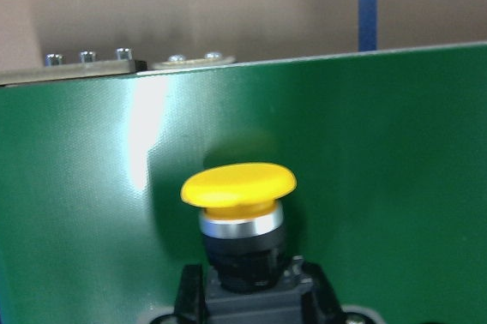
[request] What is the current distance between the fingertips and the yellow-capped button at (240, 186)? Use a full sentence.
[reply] Measured from the fingertips, the yellow-capped button at (240, 186) is 5.0 cm away.
